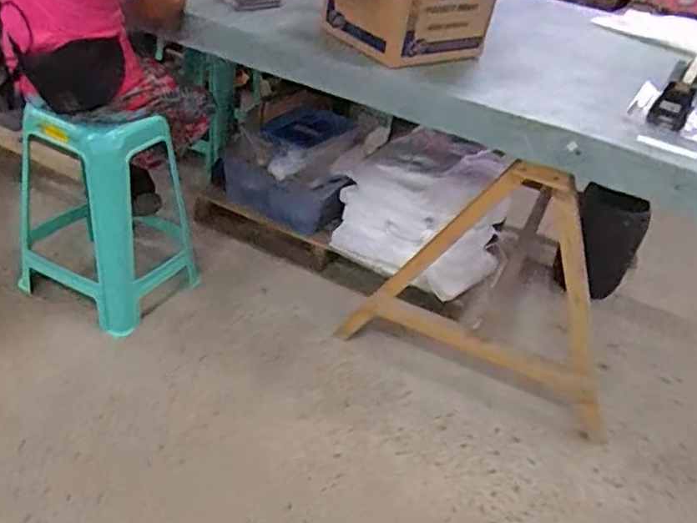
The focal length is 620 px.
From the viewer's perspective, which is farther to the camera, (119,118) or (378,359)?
(378,359)

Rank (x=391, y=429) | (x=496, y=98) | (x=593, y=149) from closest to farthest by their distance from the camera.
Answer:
1. (x=593, y=149)
2. (x=496, y=98)
3. (x=391, y=429)

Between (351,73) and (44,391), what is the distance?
106.7cm

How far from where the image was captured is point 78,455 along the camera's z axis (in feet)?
4.47

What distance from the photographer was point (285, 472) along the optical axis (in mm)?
1444

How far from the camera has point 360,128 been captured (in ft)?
6.22

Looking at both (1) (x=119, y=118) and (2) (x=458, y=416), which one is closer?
(1) (x=119, y=118)

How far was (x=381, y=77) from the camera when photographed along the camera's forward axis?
137.7 centimetres

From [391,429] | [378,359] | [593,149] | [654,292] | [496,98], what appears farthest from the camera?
[654,292]

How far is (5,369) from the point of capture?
5.051ft

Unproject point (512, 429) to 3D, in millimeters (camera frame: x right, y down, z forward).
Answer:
(429, 444, 1648)

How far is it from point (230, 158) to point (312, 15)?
2.040ft

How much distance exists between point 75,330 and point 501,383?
1177mm

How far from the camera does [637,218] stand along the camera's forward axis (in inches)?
79.25

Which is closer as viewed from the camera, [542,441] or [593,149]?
[593,149]

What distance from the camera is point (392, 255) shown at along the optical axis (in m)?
1.87

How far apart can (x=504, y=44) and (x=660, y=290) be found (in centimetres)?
114.1

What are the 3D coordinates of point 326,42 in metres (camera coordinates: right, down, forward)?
(-0.050, -0.492, 1.401)

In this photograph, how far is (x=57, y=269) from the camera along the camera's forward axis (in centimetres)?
173.5

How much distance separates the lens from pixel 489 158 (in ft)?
6.02

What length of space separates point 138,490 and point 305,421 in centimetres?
43.5

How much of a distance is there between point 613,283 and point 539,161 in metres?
0.99

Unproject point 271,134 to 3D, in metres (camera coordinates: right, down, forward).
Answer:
(-0.240, -0.395, 1.931)
